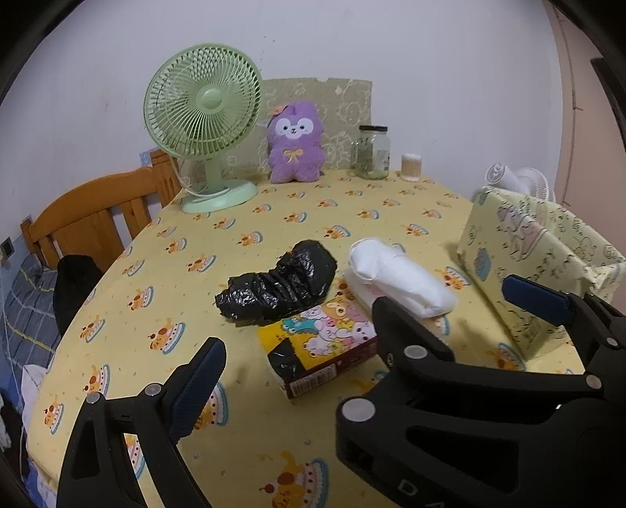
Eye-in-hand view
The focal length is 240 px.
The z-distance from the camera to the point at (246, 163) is 0.599 m.
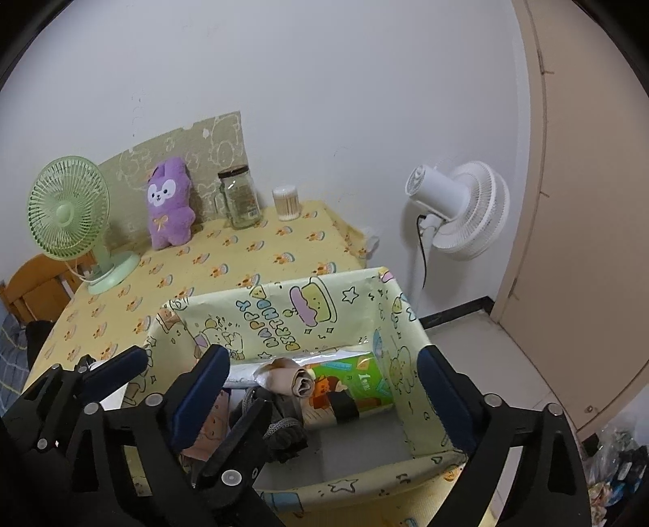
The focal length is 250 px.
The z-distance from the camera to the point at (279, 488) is 0.136 m.
